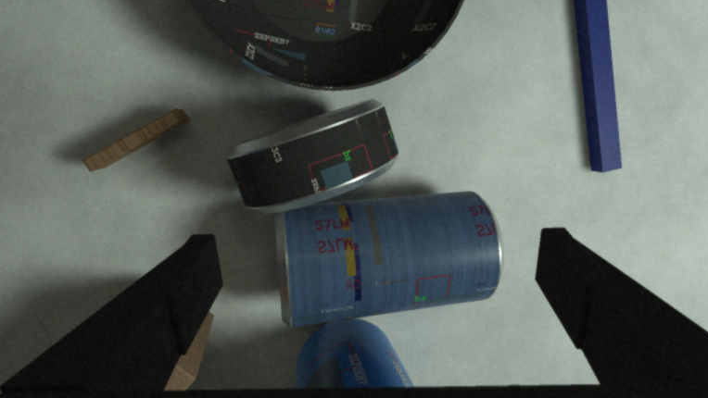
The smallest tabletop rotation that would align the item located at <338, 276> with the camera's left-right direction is 3°.
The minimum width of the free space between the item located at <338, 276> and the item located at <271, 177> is 0.5 centimetres.
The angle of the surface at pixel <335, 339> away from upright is 0°.
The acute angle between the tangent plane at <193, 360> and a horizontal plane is 90°.
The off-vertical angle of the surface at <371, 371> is 0°.
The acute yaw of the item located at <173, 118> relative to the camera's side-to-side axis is 30°.
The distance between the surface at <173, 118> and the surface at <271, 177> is 7.8 centimetres.
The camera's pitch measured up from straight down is 15°.
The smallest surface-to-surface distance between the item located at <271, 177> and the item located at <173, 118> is 3.1 centimetres.
